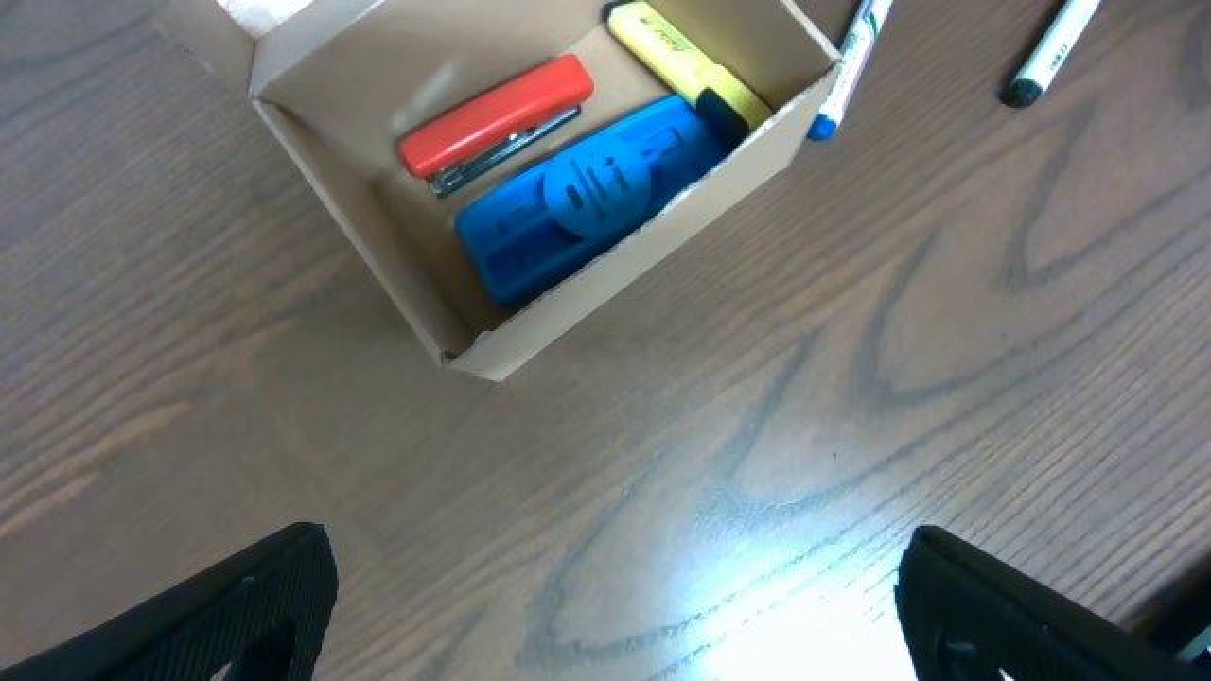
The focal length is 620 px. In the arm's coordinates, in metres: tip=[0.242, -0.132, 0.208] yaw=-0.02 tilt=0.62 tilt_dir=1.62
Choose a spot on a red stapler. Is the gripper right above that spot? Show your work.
Red stapler: pixel (502, 122)
Going straight down, the gripper lands at: (628, 479)
Offset right in the image ~ -0.063 m
Offset up in the image ~ 0.174 m
Image right, in the arm's axes = (cos(yaw), sin(yaw)) = (cos(-0.02), sin(-0.02)) = (1.000, -0.020)
Image up, in the arm's axes = (-sin(yaw), cos(yaw)) = (0.020, 1.000)
Move = offset right * image right + offset up * image up = -0.063 * (1.000, -0.020) + 0.174 * (0.020, 1.000) = (-0.060, 0.175) m
Target = tip + move = (0.242, -0.132) + (-0.060, 0.175) = (0.182, 0.043) m
Distance to move = sqrt((-0.060)**2 + 0.175**2) = 0.185 m
Lined up (within 0.02 m)? 0.185 >= 0.02, so no
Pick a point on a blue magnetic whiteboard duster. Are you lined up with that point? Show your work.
Blue magnetic whiteboard duster: pixel (587, 197)
Going straight down, the gripper lands at: (628, 479)
Offset right in the image ~ -0.021 m
Offset up in the image ~ 0.137 m
Image right, in the arm's axes = (cos(yaw), sin(yaw)) = (cos(-0.02), sin(-0.02)) = (1.000, -0.020)
Image up, in the arm's axes = (-sin(yaw), cos(yaw)) = (0.020, 1.000)
Move = offset right * image right + offset up * image up = -0.021 * (1.000, -0.020) + 0.137 * (0.020, 1.000) = (-0.018, 0.137) m
Target = tip + move = (0.242, -0.132) + (-0.018, 0.137) = (0.224, 0.005) m
Distance to move = sqrt((-0.018)**2 + 0.137**2) = 0.138 m
Lined up (within 0.02 m)? 0.138 >= 0.02, so no
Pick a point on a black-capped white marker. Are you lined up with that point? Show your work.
Black-capped white marker: pixel (1053, 50)
Going straight down, the gripper lands at: (628, 479)
Offset right in the image ~ 0.217 m
Offset up in the image ~ 0.220 m
Image right, in the arm's axes = (cos(yaw), sin(yaw)) = (cos(-0.02), sin(-0.02)) = (1.000, -0.020)
Image up, in the arm's axes = (-sin(yaw), cos(yaw)) = (0.020, 1.000)
Move = offset right * image right + offset up * image up = 0.217 * (1.000, -0.020) + 0.220 * (0.020, 1.000) = (0.221, 0.216) m
Target = tip + move = (0.242, -0.132) + (0.221, 0.216) = (0.463, 0.084) m
Distance to move = sqrt(0.221**2 + 0.216**2) = 0.309 m
Lined up (within 0.02 m)? 0.309 >= 0.02, so no
